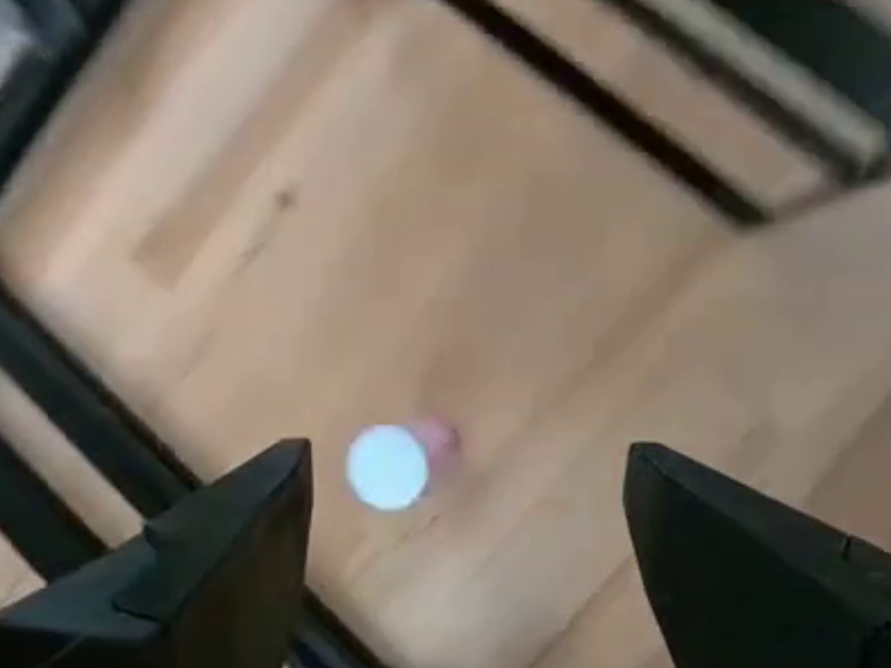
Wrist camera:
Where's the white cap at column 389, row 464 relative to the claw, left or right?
left
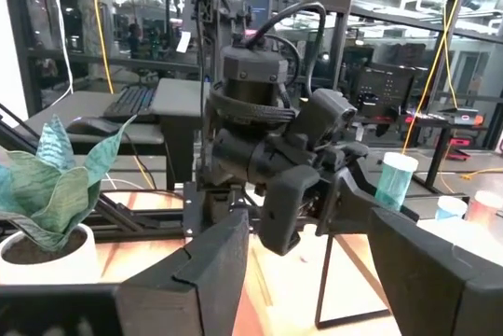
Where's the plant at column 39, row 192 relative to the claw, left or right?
left
